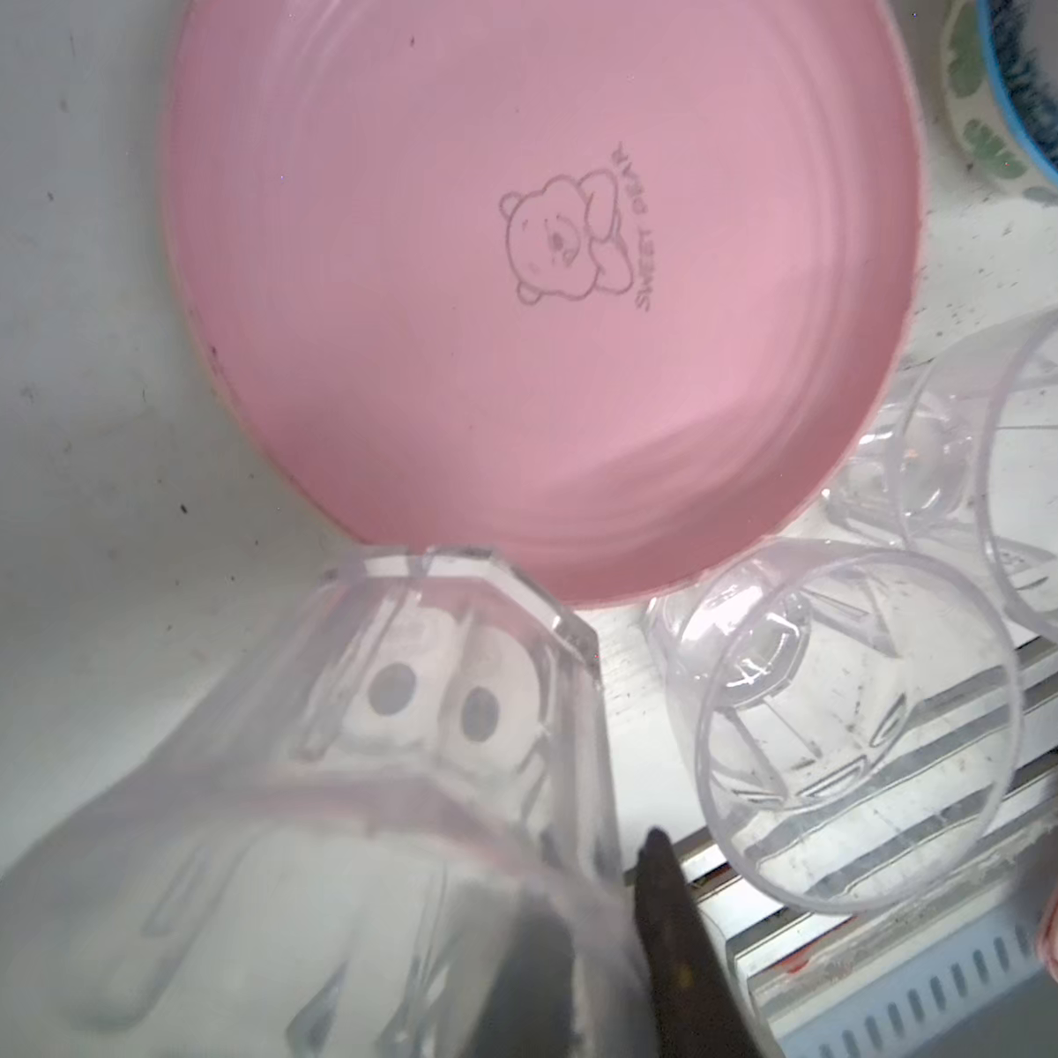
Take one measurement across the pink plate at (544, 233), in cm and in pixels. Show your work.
Physical size ≈ 19.8 cm
Opposite edges: (184, 301), (911, 301)
Size in pixels = 911 - 184 = 727 px
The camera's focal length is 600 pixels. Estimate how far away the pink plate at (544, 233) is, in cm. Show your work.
Distance from the camera = focal length · physical size / size in pixels = 600 · 19.8 / 727 = 16.3 cm
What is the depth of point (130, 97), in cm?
17.8
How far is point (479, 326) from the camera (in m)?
0.179
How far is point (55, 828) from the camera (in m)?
0.196
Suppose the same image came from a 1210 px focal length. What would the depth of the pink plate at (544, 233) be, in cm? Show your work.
Distance from the camera = focal length · physical size / size in pixels = 1210 · 19.8 / 727 = 33.0 cm
